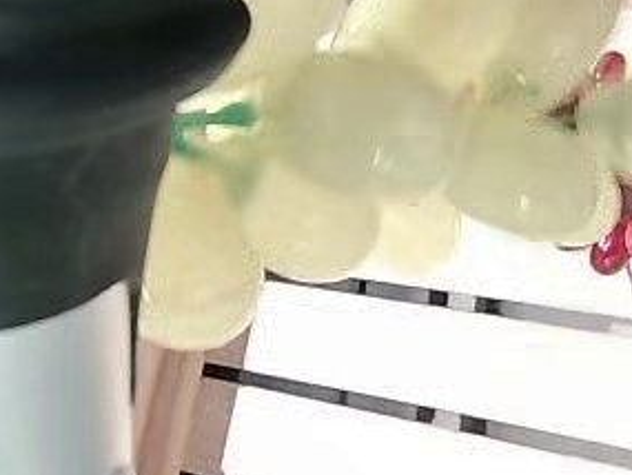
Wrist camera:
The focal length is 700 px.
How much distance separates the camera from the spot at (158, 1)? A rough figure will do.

approx. 6 cm

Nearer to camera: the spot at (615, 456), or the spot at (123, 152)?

the spot at (123, 152)

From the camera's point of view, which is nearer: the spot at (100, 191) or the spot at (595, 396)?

the spot at (100, 191)

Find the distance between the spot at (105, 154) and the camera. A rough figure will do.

approx. 6 cm

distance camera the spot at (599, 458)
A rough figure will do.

approx. 37 cm

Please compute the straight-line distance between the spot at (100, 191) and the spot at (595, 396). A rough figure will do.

approx. 37 cm

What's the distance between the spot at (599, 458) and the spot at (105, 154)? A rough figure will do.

approx. 38 cm

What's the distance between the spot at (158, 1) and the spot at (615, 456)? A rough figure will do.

approx. 38 cm

